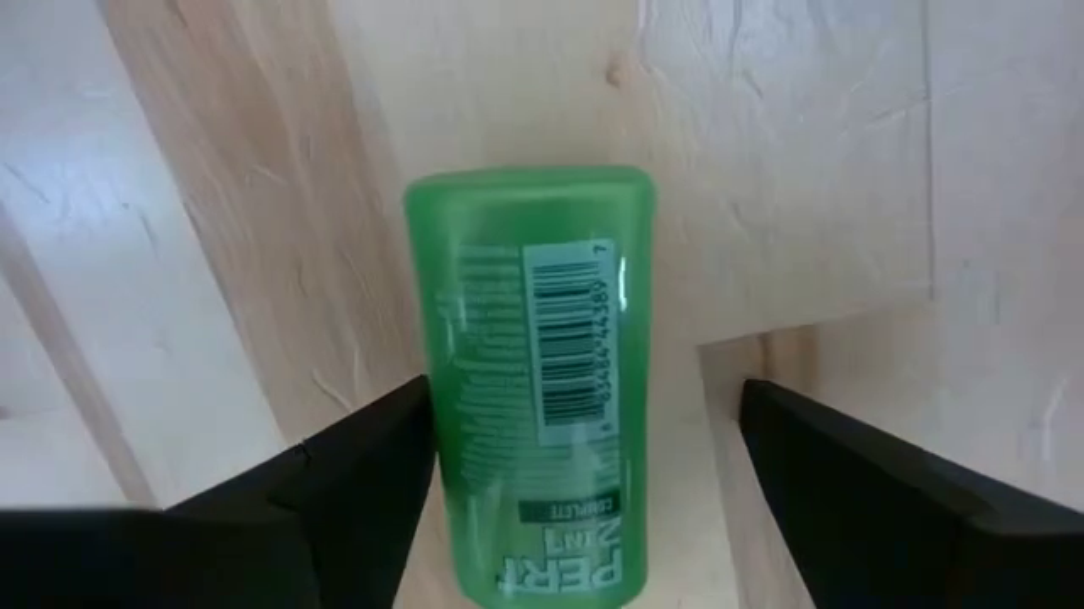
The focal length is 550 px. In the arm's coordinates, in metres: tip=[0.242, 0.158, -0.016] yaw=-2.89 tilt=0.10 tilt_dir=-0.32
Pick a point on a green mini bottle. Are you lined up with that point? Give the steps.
Green mini bottle: pixel (534, 373)
Spot straight below the gripper: (595, 400)
Offset right in the picture ~ -0.009 m
Offset up in the picture ~ 0.016 m
Picture right, in the arm's axes = (cos(yaw), sin(yaw)) = (cos(-2.89), sin(-2.89)) = (-0.969, -0.249)
Picture up, in the arm's axes = (-sin(yaw), cos(yaw)) = (0.249, -0.969)
Move = offset right * picture right + offset up * picture up = -0.009 * (-0.969, -0.249) + 0.016 * (0.249, -0.969) = (0.013, -0.013) m
New position = tip + move = (0.242, 0.158) + (0.013, -0.013) = (0.255, 0.145) m
Distance to move = sqrt(0.013**2 + (-0.013)**2) = 0.018 m
Lined up (within 0.02 m)? 0.018 < 0.02, so yes
